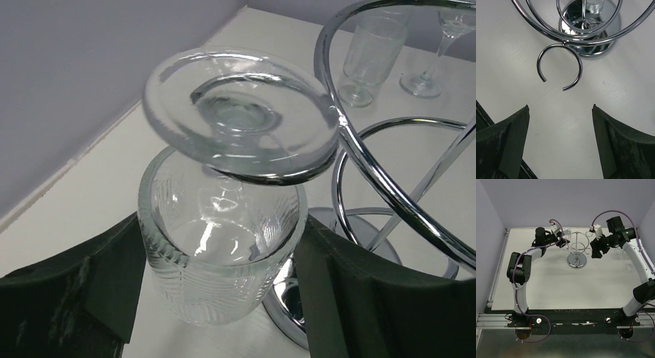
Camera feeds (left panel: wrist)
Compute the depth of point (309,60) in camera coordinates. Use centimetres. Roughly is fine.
54 centimetres from the camera.
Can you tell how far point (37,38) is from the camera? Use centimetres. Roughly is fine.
Looks like 29 centimetres.
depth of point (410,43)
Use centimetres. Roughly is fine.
Roughly 61 centimetres from the viewpoint.
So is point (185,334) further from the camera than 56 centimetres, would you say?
No.
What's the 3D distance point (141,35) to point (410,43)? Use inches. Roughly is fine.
About 21 inches.
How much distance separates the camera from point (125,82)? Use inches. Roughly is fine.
That's 17 inches.
